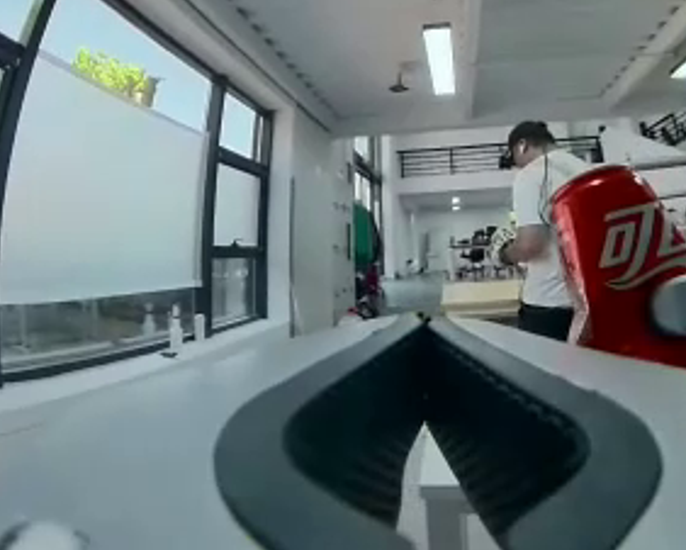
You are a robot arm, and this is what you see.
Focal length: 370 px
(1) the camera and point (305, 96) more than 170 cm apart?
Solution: yes
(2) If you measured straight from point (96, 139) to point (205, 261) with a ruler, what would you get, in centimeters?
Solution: 128.3 cm
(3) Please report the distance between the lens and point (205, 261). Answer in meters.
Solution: 3.017 m
